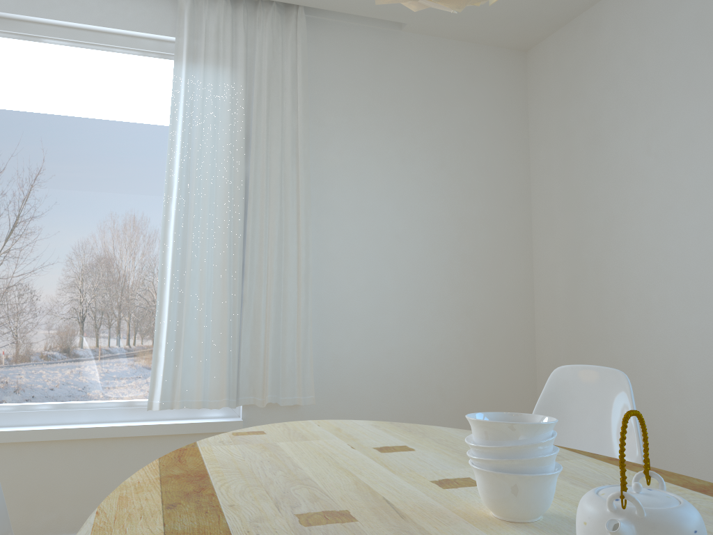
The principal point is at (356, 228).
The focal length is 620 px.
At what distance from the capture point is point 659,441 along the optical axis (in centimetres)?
272

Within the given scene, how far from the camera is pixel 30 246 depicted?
292cm

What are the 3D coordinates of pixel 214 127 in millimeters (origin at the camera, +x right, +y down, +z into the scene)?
(-716, -510, 3097)

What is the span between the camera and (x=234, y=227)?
305cm

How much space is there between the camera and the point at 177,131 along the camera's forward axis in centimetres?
307

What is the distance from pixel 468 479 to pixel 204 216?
210 centimetres

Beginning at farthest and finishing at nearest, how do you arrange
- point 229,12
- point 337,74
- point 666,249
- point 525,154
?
point 525,154 → point 337,74 → point 229,12 → point 666,249

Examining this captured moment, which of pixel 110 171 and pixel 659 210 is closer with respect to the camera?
pixel 659 210

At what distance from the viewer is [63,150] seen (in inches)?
119

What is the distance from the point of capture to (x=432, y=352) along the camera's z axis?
3399mm

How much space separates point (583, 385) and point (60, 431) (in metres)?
2.21

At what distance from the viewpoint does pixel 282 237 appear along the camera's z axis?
315 cm

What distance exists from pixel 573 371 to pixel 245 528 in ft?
4.58

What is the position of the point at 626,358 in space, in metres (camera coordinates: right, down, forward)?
(1.28, 0.62, 2.93)

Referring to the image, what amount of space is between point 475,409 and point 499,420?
246 cm

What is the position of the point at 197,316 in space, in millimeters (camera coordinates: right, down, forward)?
(-757, 419, 2934)

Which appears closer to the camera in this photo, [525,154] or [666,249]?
[666,249]

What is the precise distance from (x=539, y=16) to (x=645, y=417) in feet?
7.04

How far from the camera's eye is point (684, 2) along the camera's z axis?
8.91ft

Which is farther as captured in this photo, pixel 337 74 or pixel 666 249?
pixel 337 74

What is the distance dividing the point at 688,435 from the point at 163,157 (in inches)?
108

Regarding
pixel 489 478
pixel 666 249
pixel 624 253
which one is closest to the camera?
pixel 489 478

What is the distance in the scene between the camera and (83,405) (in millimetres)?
2888
